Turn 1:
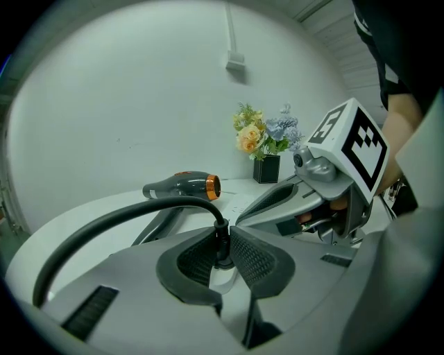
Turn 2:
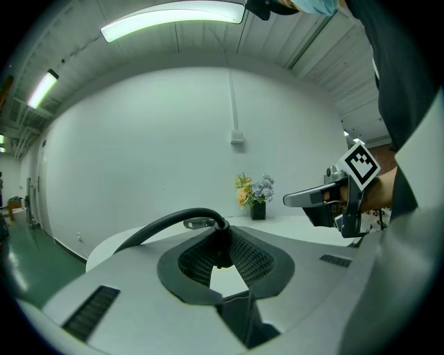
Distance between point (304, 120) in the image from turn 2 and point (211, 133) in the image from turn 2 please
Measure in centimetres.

Somewhere around 106.6 centimeters.

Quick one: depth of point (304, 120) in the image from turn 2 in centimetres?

Estimated at 92.4 centimeters.

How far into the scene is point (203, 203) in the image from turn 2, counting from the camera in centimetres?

The depth is 74.3 centimeters.

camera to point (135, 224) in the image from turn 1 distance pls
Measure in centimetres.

Roughly 18.9 centimeters from the viewpoint.

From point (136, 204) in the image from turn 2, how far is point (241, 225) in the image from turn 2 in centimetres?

Around 79.6 centimeters.

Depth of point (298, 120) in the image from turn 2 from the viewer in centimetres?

About 91.0 centimeters.

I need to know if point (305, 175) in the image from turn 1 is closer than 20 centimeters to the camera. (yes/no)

yes

